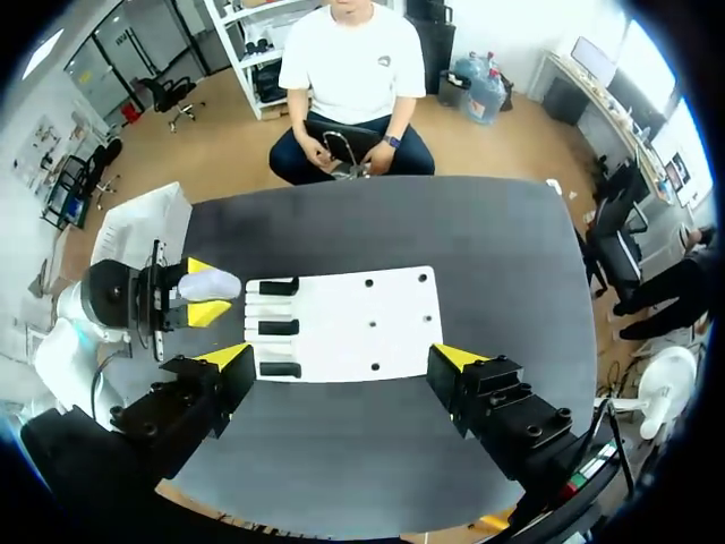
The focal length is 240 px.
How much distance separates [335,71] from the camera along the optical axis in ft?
2.035

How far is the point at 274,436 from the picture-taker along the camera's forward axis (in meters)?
0.291

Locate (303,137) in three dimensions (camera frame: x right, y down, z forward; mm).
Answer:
(-172, -470, 793)

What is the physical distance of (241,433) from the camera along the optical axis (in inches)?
11.55

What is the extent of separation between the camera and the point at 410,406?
0.964ft

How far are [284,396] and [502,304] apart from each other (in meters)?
0.370

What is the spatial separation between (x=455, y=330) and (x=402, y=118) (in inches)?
29.24

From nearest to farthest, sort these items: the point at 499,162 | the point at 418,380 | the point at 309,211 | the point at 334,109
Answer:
1. the point at 418,380
2. the point at 309,211
3. the point at 334,109
4. the point at 499,162

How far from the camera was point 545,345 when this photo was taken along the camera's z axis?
29.4 cm

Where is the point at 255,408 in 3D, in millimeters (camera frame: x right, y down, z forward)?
(-148, 228, 309)

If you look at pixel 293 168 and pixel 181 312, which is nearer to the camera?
pixel 181 312

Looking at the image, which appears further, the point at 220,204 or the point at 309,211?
the point at 220,204

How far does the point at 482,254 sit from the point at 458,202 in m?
0.106

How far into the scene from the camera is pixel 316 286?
1.181 feet

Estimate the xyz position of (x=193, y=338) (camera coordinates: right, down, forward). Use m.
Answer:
(-0.283, 0.134, 0.353)

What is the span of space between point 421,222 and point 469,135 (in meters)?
1.551

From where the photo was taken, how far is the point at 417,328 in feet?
1.069

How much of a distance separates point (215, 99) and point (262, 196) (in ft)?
8.856

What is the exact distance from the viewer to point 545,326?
30.4 centimetres

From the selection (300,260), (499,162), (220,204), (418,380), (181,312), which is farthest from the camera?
(499,162)

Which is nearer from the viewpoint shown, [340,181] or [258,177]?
[340,181]

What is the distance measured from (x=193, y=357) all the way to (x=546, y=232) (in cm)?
71.7

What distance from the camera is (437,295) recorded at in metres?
0.345
